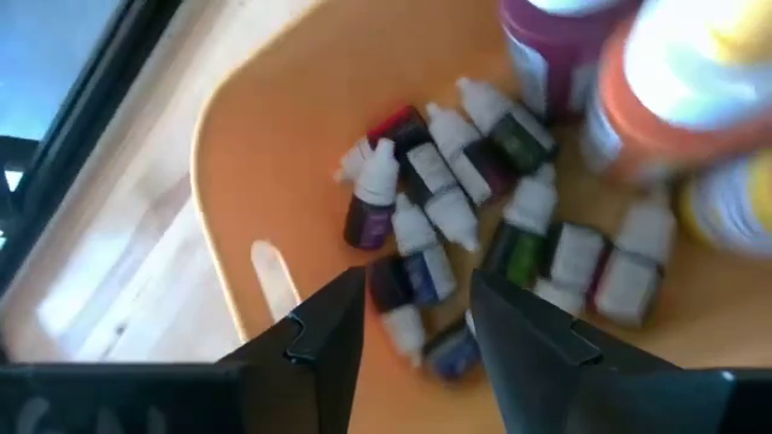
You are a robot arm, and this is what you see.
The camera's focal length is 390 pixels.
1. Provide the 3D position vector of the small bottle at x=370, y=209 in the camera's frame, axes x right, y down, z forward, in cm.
(-0.8, -0.5, 16.5)
